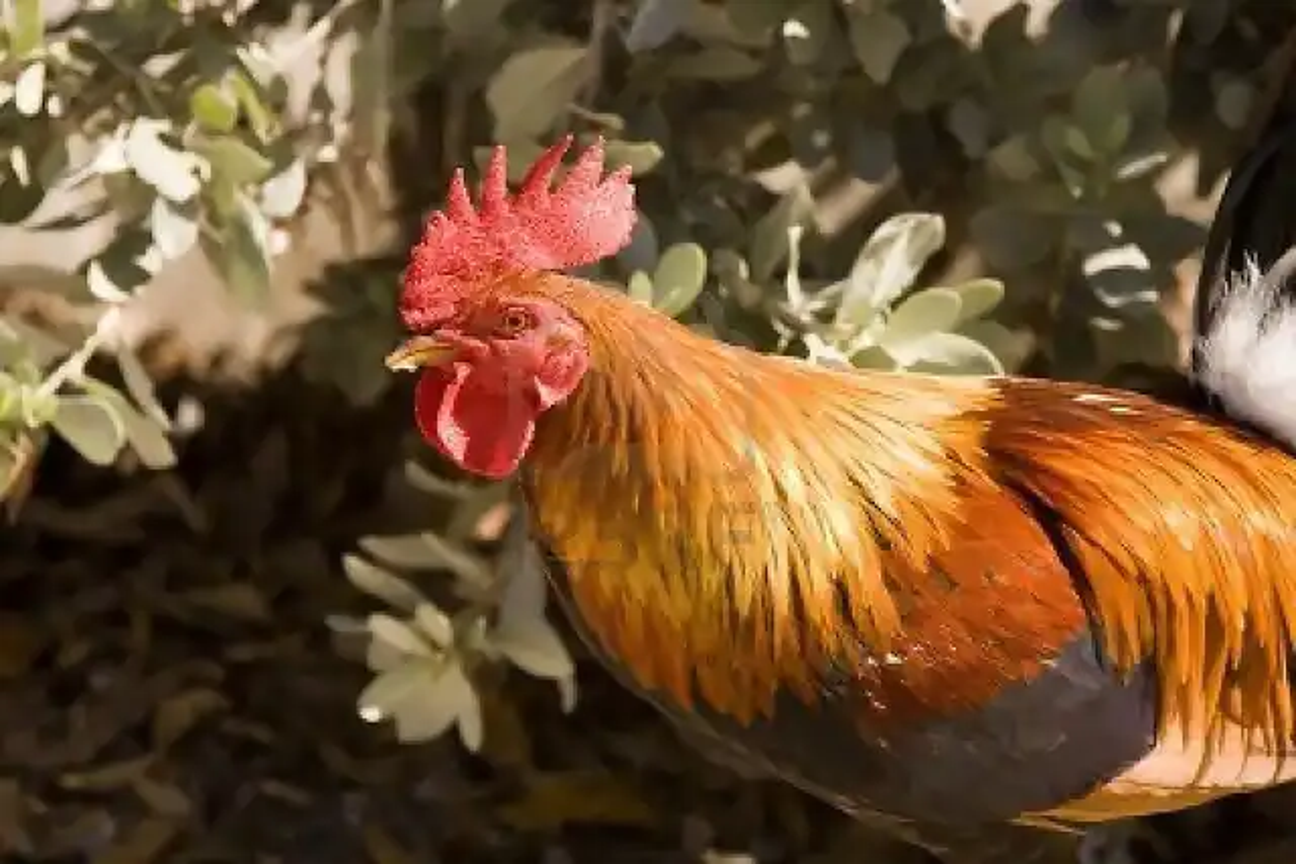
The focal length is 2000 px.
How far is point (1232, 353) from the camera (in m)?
0.594
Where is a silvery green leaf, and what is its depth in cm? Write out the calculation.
Position in the image: (889, 266)
Edge pixels: (839, 326), (934, 213)
Size in the image = sqrt((934 - 839)**2 + (326 - 213)**2) = 148 px
Physical size ~ 5.0 cm
Distance from the camera = focal length * physical size / size in the image = 2000 * 5.0 / 148 = 67.6 cm
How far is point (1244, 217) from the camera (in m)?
0.642
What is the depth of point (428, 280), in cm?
55.1
